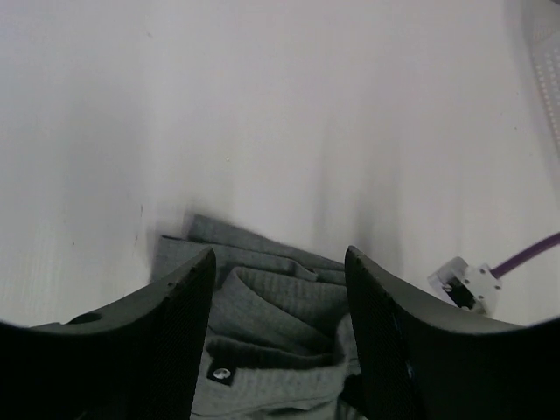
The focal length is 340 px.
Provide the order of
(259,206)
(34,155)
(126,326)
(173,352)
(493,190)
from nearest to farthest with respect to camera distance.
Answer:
(126,326) → (173,352) → (34,155) → (259,206) → (493,190)

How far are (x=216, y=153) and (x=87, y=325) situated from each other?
0.834ft

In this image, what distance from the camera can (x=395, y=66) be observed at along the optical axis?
1.316ft

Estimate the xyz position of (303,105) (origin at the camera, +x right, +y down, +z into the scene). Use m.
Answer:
(0.022, -0.109, 0.348)

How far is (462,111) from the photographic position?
0.44 metres

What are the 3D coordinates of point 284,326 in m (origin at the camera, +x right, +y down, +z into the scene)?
(0.003, 0.103, 0.308)

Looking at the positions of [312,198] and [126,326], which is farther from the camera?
[312,198]

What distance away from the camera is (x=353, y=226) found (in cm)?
36.4

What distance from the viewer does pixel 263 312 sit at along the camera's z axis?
29.7cm

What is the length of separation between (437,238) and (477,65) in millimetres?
251

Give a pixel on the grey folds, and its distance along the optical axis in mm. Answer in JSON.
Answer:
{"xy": [262, 306], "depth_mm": 296}

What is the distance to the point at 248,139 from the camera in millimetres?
322

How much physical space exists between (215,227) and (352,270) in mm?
189

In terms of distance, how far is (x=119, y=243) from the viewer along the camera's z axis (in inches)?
10.75

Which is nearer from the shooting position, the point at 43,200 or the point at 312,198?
the point at 43,200

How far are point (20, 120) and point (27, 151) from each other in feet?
0.08

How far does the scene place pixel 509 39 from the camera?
1.617 feet

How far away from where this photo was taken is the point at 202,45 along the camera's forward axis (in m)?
0.31
